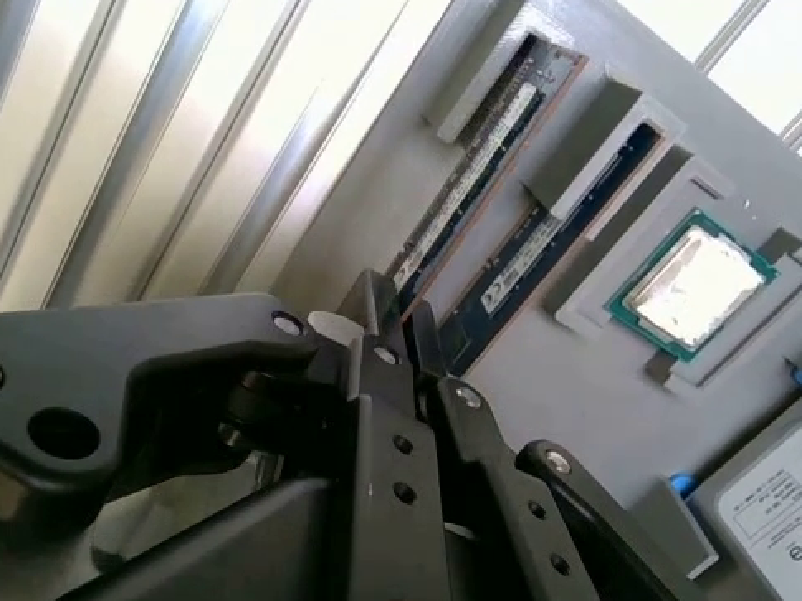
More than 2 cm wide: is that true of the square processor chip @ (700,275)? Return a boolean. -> true
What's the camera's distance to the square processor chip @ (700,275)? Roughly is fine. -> 19 cm
